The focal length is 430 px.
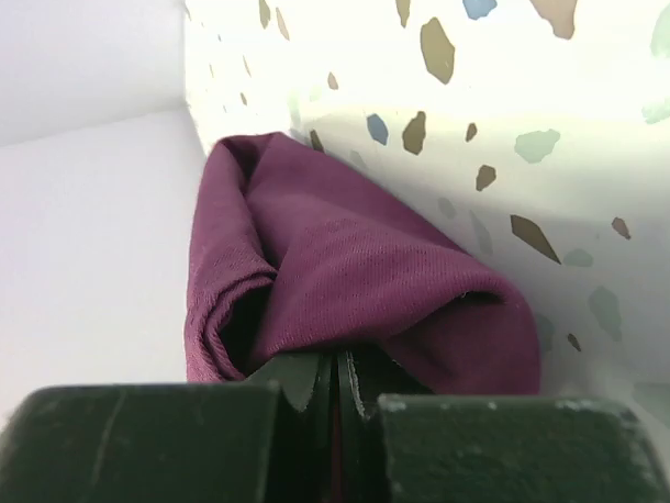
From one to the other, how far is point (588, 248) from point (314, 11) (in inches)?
5.99

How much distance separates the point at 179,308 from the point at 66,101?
0.35 m

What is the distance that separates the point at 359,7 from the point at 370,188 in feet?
0.22

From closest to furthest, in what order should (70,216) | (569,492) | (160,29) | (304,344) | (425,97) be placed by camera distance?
(569,492) → (304,344) → (425,97) → (160,29) → (70,216)

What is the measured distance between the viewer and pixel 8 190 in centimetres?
65.9

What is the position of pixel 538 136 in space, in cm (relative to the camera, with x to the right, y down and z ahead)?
(5.0, -2.8, 10.5)

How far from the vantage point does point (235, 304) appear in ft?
0.39

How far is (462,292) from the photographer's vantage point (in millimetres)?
110

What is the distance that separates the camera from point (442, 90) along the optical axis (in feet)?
0.43

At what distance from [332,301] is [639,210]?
6.9 cm

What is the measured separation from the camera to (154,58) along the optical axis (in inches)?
21.28

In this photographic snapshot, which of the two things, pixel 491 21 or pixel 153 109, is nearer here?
pixel 491 21

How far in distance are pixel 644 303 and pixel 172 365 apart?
0.75 m

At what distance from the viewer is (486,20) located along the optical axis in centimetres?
10.7

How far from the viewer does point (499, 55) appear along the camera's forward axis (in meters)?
0.11

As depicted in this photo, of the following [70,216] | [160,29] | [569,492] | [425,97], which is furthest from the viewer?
[70,216]

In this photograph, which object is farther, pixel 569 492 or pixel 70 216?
pixel 70 216

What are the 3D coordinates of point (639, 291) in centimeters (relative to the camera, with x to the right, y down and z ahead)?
(6.8, 0.9, 9.4)

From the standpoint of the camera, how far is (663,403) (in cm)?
9.8

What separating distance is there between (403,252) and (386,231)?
0.043ft

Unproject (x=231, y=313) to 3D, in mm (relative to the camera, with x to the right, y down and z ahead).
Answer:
(-28, 17, 116)

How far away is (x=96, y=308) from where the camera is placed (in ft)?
2.29

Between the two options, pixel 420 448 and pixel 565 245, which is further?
pixel 565 245
